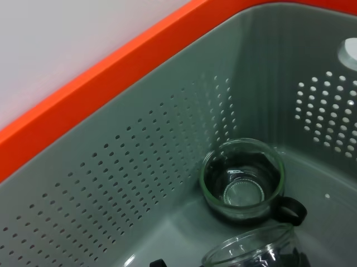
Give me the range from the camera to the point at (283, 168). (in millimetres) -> About 293 mm.
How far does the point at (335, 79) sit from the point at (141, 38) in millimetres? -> Roughly 145 mm in a straight line.
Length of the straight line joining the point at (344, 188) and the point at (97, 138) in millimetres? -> Close to 229 mm.
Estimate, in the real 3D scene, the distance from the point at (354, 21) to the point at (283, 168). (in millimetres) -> Looks like 129 mm.
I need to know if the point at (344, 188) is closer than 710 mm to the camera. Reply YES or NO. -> YES.
